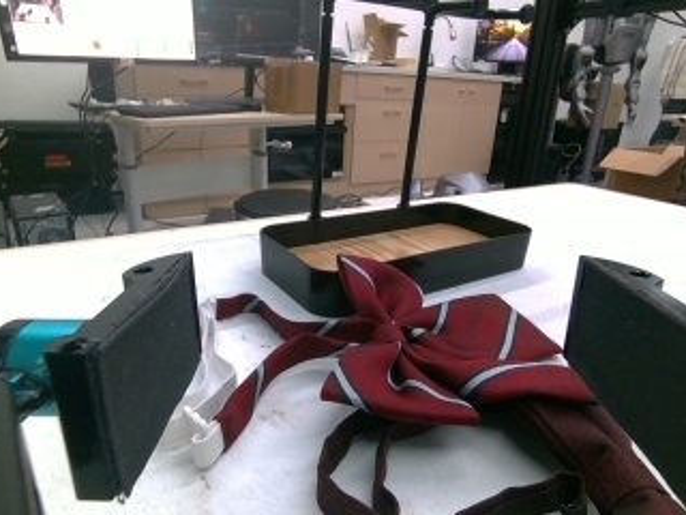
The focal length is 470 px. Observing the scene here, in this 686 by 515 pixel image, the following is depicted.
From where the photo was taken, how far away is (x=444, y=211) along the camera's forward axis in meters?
0.434

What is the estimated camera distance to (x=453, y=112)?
10.812 ft

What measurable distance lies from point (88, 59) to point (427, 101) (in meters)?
2.229

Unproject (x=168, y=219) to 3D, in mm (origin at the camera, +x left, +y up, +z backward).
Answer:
(957, 205, -2531)

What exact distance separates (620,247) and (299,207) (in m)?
1.002

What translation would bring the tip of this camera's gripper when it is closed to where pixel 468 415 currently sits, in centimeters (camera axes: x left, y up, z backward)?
(-3.8, -5.1, -5.8)

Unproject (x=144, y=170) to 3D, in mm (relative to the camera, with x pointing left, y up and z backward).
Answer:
(751, 328, -1744)

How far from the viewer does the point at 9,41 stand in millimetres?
1291

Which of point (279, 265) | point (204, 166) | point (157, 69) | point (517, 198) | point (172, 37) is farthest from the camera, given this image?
point (157, 69)

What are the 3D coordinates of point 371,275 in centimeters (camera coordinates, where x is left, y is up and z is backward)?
(-1.6, -1.0, -26.5)

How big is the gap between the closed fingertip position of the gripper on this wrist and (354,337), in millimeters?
129

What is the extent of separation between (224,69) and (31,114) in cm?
115.3

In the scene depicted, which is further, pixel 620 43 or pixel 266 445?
pixel 620 43

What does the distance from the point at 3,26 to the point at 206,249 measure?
54.46 inches

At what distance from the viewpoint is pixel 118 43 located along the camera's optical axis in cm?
149.6

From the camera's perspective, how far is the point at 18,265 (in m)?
0.327

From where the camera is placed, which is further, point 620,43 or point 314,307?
point 620,43

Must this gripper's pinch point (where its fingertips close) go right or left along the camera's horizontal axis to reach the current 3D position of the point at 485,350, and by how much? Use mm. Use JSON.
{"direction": "right", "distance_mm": 65}

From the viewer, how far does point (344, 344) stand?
23.4 cm

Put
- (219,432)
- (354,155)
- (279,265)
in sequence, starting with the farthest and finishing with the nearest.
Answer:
1. (354,155)
2. (279,265)
3. (219,432)

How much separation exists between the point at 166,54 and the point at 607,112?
3198 millimetres

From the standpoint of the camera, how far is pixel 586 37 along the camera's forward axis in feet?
10.571

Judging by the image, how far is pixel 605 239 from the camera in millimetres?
455

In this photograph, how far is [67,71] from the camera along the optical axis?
2.628 m

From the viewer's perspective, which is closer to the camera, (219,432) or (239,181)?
(219,432)

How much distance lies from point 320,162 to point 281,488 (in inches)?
9.40

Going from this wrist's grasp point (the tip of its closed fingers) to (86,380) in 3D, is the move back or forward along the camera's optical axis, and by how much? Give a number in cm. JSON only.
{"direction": "back", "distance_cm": 5.3}
